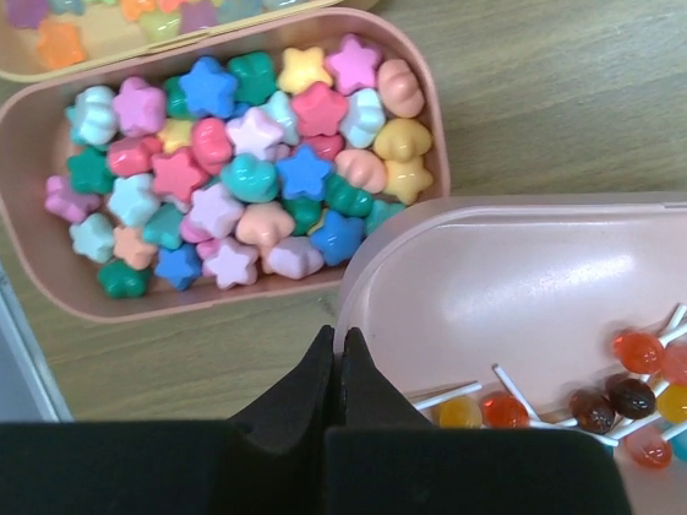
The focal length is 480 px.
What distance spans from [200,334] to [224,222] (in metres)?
0.086

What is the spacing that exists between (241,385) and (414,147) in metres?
0.159

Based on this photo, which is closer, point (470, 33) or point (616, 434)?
point (616, 434)

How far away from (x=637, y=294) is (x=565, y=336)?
0.090ft

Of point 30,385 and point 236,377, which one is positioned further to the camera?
point 30,385

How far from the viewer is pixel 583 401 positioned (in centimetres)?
16.2

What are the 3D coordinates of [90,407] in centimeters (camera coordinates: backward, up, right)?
(-28.6, -8.9, -15.1)

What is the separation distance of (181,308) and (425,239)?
0.118m

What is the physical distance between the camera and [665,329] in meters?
0.159

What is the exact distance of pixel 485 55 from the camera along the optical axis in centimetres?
20.8

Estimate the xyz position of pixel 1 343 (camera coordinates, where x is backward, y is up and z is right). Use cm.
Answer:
(-30.4, -5.4, -21.4)

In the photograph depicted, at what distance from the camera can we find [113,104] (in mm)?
205

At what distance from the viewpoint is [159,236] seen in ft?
0.736

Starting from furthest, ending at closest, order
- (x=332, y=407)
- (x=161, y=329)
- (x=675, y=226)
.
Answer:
(x=161, y=329)
(x=675, y=226)
(x=332, y=407)

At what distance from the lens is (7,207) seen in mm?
211

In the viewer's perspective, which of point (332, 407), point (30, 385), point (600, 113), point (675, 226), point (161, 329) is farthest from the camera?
point (30, 385)

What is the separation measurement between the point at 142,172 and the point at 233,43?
2.68 inches

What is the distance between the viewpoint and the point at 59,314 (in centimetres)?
27.3

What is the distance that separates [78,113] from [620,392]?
9.39 inches

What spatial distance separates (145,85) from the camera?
201 millimetres

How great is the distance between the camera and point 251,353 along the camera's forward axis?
0.855 feet

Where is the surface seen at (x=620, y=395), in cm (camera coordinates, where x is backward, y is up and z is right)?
(-15.9, -4.7, 9.5)

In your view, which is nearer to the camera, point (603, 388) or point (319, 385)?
point (319, 385)
